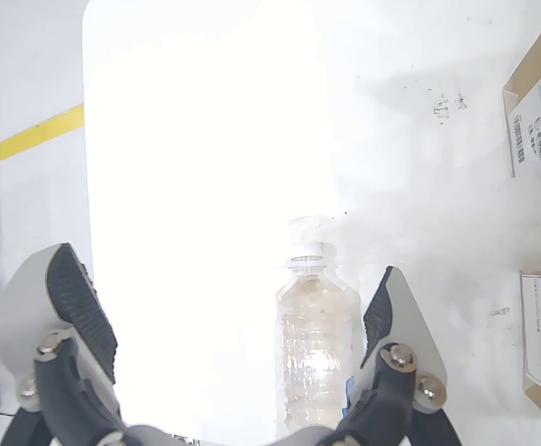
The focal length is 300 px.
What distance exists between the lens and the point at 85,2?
1247mm

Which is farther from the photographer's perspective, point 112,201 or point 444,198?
point 112,201

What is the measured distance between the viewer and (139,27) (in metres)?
0.367

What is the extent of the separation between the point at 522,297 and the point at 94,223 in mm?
445

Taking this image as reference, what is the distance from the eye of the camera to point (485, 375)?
0.239 m

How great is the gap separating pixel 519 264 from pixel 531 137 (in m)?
0.095

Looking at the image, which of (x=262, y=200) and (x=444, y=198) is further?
(x=262, y=200)

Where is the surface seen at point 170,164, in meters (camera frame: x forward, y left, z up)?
(0.341, 0.115, 0.067)

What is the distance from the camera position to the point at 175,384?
1.048ft

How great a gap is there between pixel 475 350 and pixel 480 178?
13.5 centimetres

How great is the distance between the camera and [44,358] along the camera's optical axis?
7.8cm

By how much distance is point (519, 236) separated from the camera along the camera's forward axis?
24.1cm

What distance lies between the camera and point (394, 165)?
0.272 m

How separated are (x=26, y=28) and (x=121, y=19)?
1.589 metres

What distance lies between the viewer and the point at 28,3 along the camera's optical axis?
4.538 ft

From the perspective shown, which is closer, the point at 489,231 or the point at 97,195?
the point at 489,231

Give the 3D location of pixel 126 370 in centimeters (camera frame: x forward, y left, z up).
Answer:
(34.1, 18.1, -18.5)
